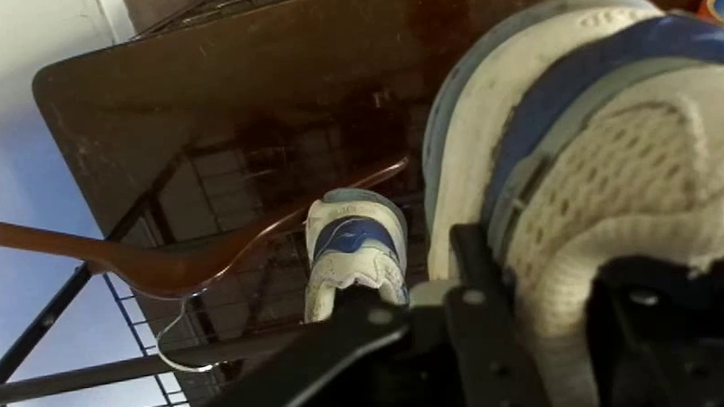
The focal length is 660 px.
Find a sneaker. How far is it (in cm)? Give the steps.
Position in the image: (358, 229)
Edge pixels: (309, 255), (405, 254)
Span in pixels = √((405 - 309)² + (255 - 254)²) = 96 px
Real span ≈ 7.7 cm
Distance = focal length · real span / span in pixels = 660 · 7.7 / 96 = 52.9 cm
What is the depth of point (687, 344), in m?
0.107
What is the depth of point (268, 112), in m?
0.704
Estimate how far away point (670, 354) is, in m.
0.102
